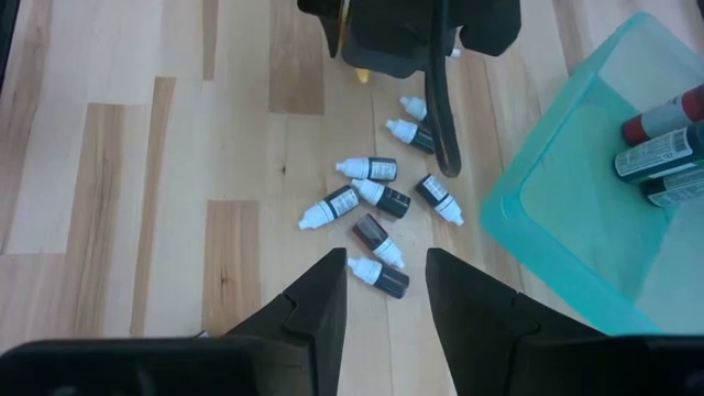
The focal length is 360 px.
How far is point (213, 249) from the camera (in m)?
0.256
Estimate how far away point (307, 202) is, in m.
0.280
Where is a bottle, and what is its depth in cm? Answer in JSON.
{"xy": [431, 188], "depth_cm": 28.6}
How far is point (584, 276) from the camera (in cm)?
25.3
